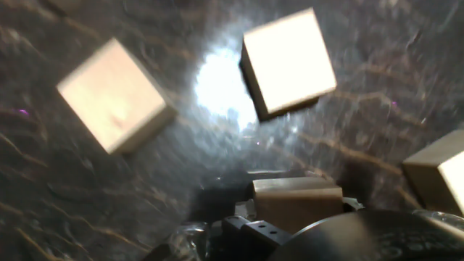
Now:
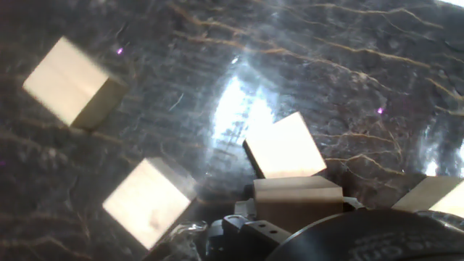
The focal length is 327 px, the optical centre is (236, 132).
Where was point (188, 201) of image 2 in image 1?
[163, 103]
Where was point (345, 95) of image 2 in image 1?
[369, 22]
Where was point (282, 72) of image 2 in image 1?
out of view
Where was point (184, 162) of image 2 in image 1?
[168, 73]
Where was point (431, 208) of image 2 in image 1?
[455, 155]
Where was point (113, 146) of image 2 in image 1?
[88, 42]
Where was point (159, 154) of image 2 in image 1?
[140, 60]
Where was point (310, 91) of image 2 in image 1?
[328, 12]
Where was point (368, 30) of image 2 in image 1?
out of view
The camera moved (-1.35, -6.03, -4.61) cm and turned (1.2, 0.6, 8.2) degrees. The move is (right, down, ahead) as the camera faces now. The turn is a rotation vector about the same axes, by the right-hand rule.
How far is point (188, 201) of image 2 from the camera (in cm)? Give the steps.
In image 1: (163, 103)
Lens distortion: small
With the camera's turn undone = (163, 103) rotated by (-1.2, -0.6, -8.2) degrees = (157, 121)
Parallax in y = 121 − 201 = -80 px
Pixels from centre = 121 − 132 = -11 px
Depth = (focal length × move down − pixels from centre × move ahead) / parallax = (327 × (-6.03) − (-11) × (-4.61)) / (-80) = (-1971.81 − 50.71) / (-80) = -2022.52 / (-80) = 25.3 cm
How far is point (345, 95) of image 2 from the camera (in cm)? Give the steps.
In image 1: (369, 22)
Lens distortion: small
With the camera's turn undone = (369, 22) rotated by (-1.2, -0.6, -8.2) degrees = (348, 13)
Parallax in y = 13 − 95 = -82 px
Pixels from centre = 13 − 132 = -119 px
Depth = (focal length × move down − pixels from centre × move ahead) / parallax = (327 × (-6.03) − (-119) × (-4.61)) / (-82) = (-1971.81 − 548.59) / (-82) = -2520.4 / (-82) = 30.7 cm
